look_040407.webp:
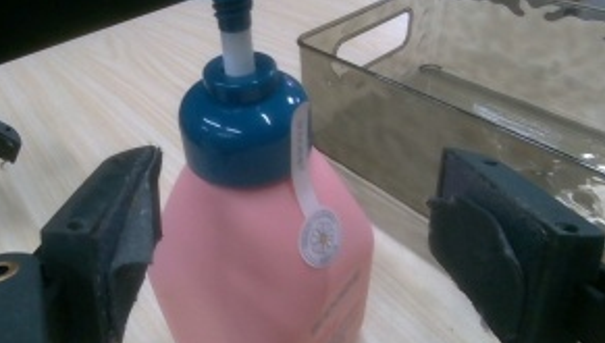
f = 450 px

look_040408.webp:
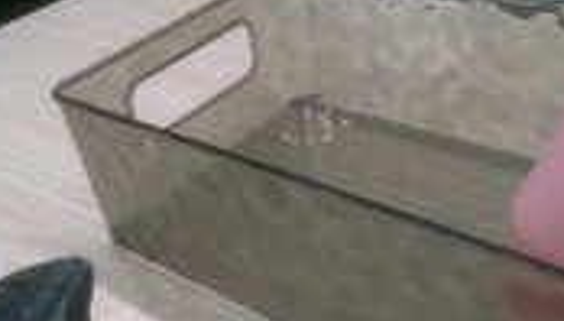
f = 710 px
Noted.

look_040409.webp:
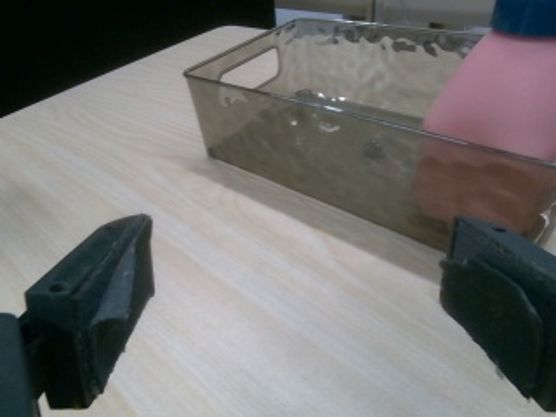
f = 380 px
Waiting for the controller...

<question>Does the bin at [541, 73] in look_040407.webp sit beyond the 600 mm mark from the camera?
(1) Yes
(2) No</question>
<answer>(2) No</answer>
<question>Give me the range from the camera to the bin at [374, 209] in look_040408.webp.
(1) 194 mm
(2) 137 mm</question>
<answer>(1) 194 mm</answer>
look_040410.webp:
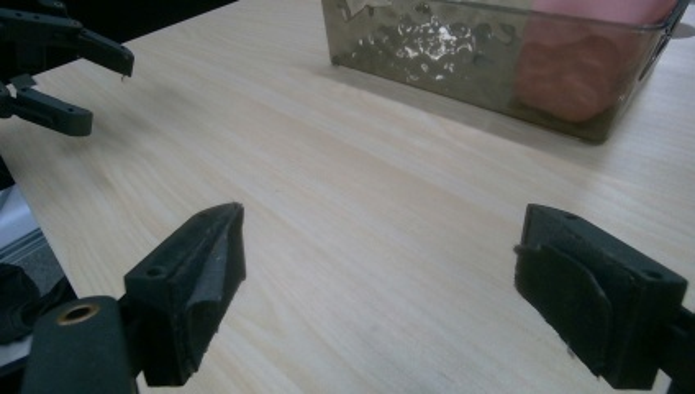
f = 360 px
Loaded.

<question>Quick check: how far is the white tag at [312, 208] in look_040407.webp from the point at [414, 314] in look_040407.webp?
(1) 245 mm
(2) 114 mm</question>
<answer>(2) 114 mm</answer>
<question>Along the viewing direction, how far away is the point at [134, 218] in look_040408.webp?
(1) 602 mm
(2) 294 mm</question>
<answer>(2) 294 mm</answer>
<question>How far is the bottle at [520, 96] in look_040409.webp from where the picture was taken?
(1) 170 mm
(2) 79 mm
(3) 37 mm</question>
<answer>(1) 170 mm</answer>
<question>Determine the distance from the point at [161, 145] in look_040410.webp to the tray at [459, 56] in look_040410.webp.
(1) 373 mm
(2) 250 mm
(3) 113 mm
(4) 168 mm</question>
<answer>(2) 250 mm</answer>
